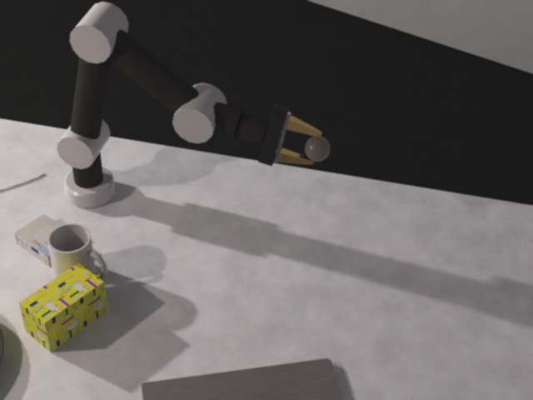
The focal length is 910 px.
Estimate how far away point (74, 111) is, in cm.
162.0
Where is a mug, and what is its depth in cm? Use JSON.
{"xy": [72, 242], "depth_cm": 160.3}
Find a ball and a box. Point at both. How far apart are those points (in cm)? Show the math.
Ball: pixel (317, 148), depth ≈ 152.9 cm
Box: pixel (64, 307), depth ≈ 145.9 cm
Difference across the image ≈ 48.3 cm
Depth difference = 152.9 - 145.9 = 7.0 cm
Straight-line distance = √(difference across the image² + depth difference²) = √(48.3² + 7.0²) = 48.8 cm
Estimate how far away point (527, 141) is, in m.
3.220
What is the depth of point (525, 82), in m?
3.498
